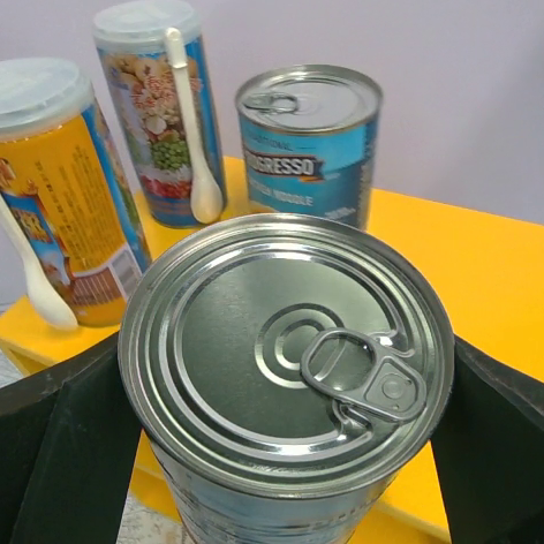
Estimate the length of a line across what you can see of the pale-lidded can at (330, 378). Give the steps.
Actual span ≈ 7.8 cm
Edges: (122, 378), (452, 378)
Span in the image = 452 − 122 = 330 px
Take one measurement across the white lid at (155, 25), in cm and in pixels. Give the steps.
Actual span ≈ 6.1 cm
Edges: (93, 25), (199, 25)
Span in the image = 199 − 93 = 106 px
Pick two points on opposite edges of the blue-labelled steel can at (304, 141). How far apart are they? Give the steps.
Actual span ≈ 7.7 cm
Edges: (241, 134), (374, 150)
Span in the image = √((374 − 241)² + (150 − 134)²) = 134 px
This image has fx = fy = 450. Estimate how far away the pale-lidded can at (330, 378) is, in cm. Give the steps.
Distance = focal length × actual span / span in the image = 450 × 7.8 / 330 = 10.6 cm
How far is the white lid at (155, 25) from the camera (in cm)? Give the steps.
Distance = focal length × actual span / span in the image = 450 × 6.1 / 106 = 25.9 cm
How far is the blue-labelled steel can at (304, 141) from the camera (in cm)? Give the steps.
Distance = focal length × actual span / span in the image = 450 × 7.7 / 134 = 25.9 cm
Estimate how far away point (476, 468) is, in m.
0.10
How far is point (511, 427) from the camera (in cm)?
8.1
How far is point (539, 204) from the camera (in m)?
0.75
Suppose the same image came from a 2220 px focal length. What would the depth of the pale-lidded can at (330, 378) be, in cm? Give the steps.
Distance = focal length × actual span / span in the image = 2220 × 7.8 / 330 = 52.5 cm
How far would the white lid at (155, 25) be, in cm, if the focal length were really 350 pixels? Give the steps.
Distance = focal length × actual span / span in the image = 350 × 6.1 / 106 = 20.1 cm
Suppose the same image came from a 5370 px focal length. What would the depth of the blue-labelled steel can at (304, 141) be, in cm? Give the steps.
Distance = focal length × actual span / span in the image = 5370 × 7.7 / 134 = 308.6 cm
